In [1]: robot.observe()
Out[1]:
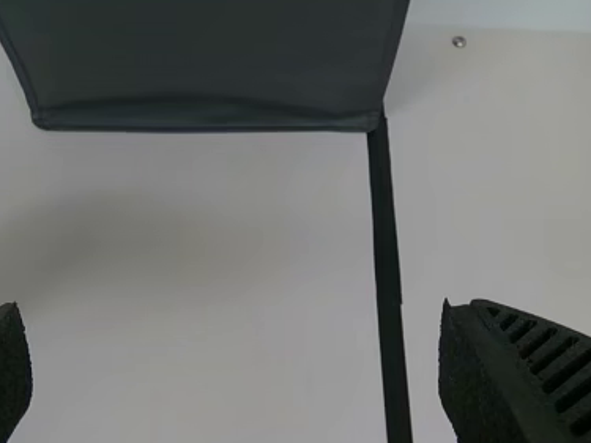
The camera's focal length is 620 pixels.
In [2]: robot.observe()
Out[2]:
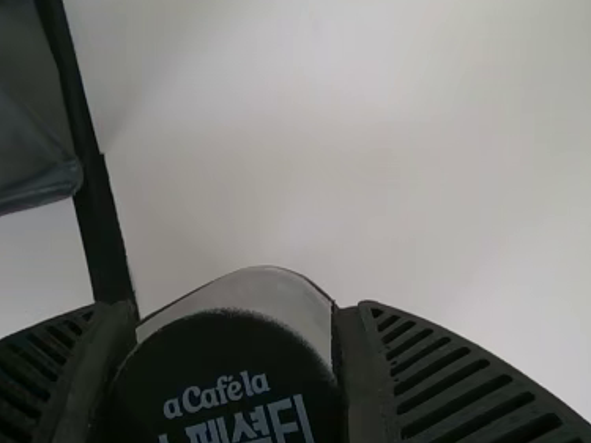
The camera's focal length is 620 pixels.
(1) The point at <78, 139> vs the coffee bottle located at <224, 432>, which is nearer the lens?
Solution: the coffee bottle located at <224, 432>
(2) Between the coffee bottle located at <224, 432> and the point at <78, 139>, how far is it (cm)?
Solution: approx. 25.2 cm
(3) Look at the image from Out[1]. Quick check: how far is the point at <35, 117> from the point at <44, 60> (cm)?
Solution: approx. 6.7 cm
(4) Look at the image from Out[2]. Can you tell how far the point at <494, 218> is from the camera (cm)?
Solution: approx. 30.3 cm
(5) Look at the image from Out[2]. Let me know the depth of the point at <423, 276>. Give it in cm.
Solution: approx. 29.3 cm
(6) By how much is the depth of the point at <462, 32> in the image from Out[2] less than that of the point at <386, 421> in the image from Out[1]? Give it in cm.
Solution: 8.9 cm
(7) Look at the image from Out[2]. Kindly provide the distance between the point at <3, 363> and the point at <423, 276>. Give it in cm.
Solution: approx. 22.7 cm
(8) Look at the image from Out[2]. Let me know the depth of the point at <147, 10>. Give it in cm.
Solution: approx. 33.5 cm
